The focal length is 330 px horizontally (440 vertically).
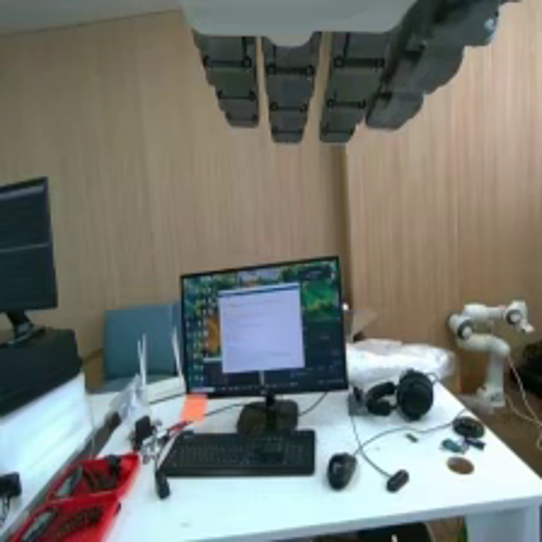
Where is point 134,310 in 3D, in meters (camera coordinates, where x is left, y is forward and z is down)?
(1.083, 2.555, 0.239)

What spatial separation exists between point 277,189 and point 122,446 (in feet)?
6.459

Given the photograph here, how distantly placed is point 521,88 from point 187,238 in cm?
283.1

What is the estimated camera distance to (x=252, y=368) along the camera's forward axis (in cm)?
109.2

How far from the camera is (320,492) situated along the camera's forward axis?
80.1 cm

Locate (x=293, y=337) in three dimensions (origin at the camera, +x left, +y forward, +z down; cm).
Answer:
(-6.3, 107.5, 16.5)

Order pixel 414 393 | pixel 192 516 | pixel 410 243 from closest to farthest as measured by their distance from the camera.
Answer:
pixel 192 516 < pixel 414 393 < pixel 410 243

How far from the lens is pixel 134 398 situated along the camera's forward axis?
1.159 m

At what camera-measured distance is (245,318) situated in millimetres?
1102

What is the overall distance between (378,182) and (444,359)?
1585mm

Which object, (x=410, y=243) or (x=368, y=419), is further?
(x=410, y=243)

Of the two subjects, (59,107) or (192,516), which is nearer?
(192,516)

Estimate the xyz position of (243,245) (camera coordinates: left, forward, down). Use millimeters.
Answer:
(258, 2742, -151)

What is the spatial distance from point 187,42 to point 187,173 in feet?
2.614

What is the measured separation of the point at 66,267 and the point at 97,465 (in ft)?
7.171

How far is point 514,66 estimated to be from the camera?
261.9 cm

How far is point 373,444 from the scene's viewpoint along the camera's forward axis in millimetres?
942

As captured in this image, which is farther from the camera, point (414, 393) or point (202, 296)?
point (202, 296)

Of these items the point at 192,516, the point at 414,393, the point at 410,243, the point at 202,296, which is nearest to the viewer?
the point at 192,516

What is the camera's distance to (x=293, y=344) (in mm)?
1074

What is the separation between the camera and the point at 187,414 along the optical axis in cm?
108.0

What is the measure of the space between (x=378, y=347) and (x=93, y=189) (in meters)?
2.496

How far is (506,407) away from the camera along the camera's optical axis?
2488mm
